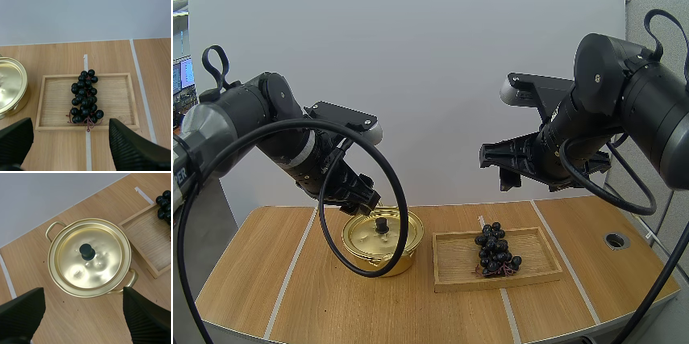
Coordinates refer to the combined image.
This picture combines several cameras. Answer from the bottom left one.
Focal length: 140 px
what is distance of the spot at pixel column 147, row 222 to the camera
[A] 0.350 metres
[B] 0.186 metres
[A] 0.350 metres

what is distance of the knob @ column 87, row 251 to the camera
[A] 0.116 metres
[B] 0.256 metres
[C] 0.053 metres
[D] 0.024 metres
[B] 0.256 metres

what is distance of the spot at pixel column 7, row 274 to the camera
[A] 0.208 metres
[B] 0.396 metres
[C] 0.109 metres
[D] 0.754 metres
[B] 0.396 metres

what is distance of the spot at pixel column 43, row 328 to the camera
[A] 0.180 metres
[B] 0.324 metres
[B] 0.324 metres

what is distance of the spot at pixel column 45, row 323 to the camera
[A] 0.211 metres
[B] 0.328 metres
[B] 0.328 metres

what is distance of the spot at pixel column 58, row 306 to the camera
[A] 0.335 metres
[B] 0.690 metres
[A] 0.335 metres

